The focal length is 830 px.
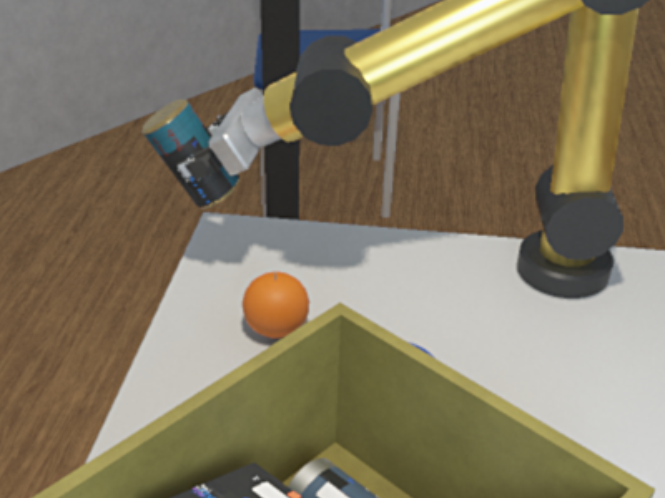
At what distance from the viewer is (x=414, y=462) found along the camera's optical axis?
0.754 metres

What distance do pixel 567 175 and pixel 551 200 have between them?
0.040m

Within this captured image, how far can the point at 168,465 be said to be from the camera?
64.3 centimetres

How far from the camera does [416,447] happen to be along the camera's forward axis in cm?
74.3

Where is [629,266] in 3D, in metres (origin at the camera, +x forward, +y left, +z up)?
(1.110, -0.383, -0.024)

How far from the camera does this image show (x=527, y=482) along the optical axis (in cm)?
65.9

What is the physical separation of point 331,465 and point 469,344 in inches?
11.74

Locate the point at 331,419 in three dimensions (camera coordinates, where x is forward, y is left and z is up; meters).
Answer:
(0.809, 0.001, -0.167)

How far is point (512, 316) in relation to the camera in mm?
1018

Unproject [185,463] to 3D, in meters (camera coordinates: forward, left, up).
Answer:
(0.659, 0.119, -0.175)

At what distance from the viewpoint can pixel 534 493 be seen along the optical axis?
0.660 metres

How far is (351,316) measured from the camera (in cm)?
74.0

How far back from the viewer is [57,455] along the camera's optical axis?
1.816m

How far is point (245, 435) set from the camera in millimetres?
707
